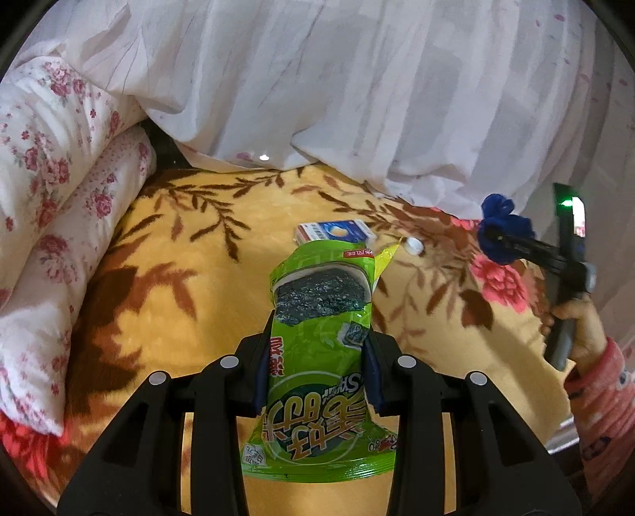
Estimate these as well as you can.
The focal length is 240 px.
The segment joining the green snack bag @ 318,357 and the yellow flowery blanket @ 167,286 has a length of 9.9 inches.
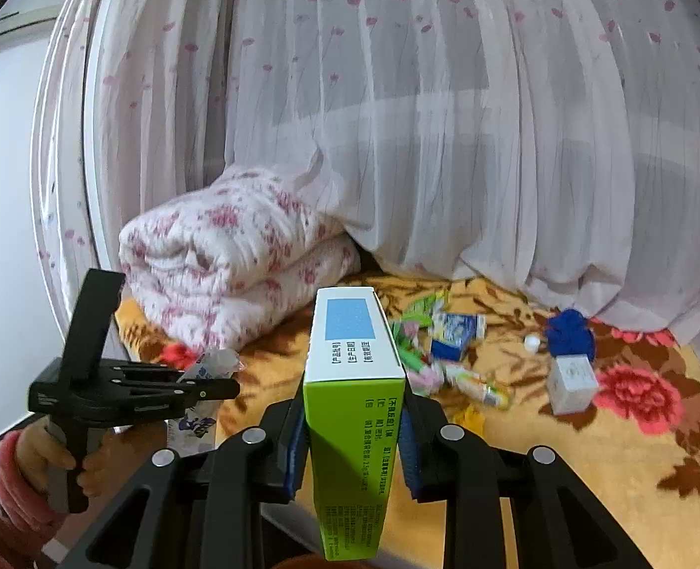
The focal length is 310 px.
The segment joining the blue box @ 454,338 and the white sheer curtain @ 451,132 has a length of 17.7 inches.
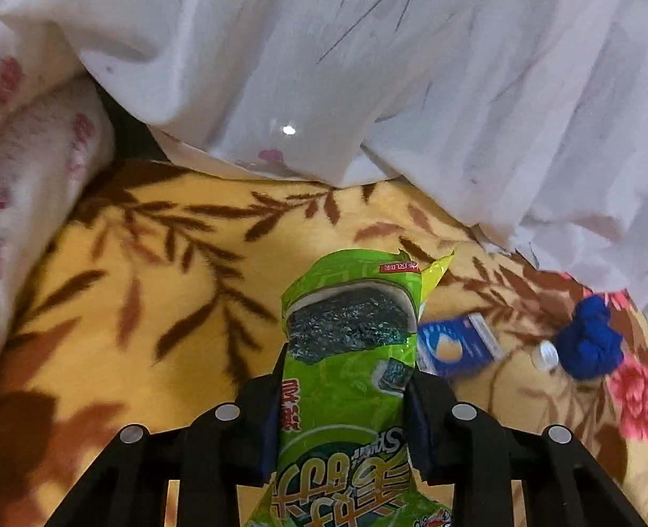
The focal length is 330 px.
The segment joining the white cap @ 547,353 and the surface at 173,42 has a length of 17.9 inches.
